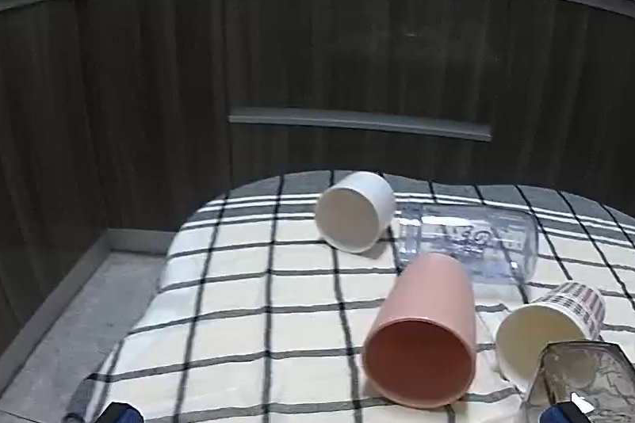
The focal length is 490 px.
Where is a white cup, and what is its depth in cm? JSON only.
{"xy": [353, 213], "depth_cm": 46.0}
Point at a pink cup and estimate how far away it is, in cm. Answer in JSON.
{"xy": [419, 345], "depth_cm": 32.8}
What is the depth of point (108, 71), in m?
1.02
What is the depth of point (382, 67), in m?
0.97
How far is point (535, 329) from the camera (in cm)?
31.7
